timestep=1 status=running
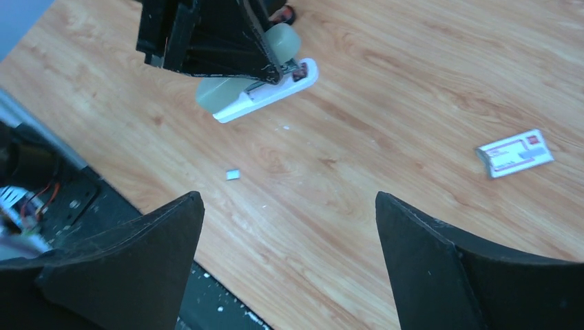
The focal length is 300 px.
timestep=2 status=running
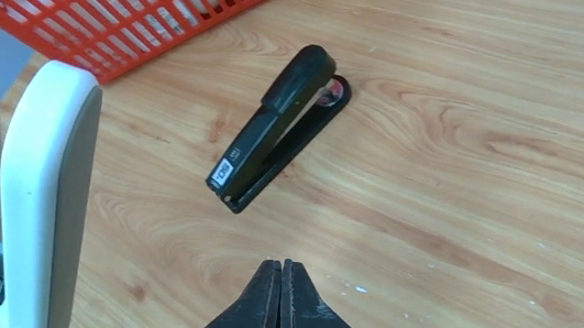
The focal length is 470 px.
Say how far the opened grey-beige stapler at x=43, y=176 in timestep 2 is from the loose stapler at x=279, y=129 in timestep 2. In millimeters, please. 313 millimeters
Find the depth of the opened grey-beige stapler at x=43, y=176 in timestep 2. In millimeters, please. 78 millimeters
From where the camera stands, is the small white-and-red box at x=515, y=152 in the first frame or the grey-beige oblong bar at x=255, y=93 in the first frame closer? the grey-beige oblong bar
